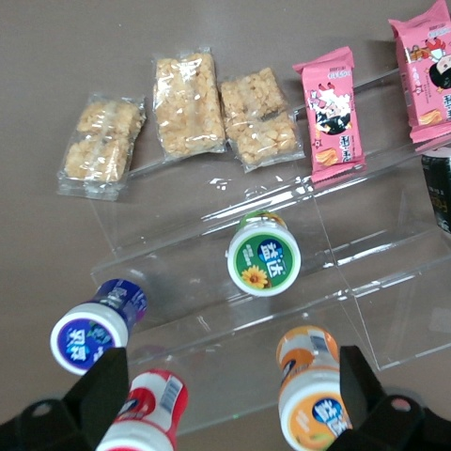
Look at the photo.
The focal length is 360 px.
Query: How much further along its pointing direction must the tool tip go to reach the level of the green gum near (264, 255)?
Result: 11.7 cm
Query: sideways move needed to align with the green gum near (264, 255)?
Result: 1.3 cm to the right
